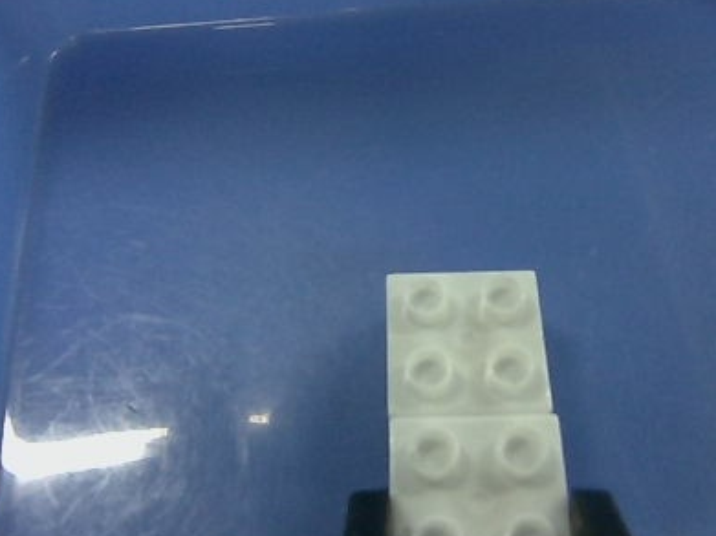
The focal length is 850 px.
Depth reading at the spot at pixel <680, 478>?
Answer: 7.0 in.
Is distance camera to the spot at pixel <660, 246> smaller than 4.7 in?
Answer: Nope.
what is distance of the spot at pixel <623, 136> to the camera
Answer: 8.8 in.
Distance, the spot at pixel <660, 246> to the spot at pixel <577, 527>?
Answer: 3.4 in.
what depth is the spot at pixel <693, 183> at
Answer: 8.5 in.
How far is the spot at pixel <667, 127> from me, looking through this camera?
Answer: 8.9 in.
